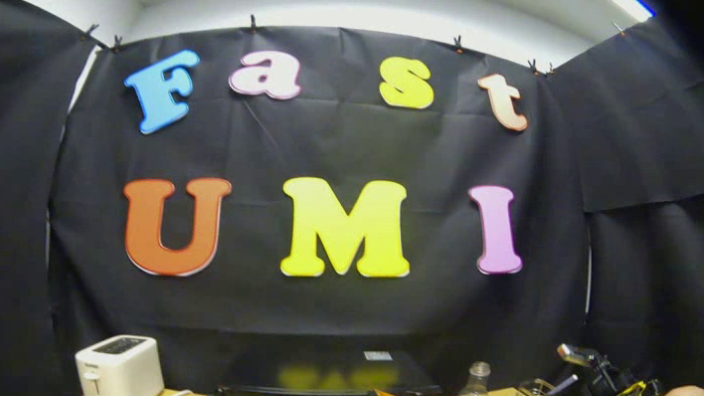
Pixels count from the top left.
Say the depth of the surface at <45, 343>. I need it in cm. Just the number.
47.9

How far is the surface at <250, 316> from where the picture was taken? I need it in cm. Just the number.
67.3

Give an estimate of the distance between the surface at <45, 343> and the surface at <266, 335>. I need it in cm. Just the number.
68.3

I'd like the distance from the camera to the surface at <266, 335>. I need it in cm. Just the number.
66.3

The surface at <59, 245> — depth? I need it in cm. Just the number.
61.5

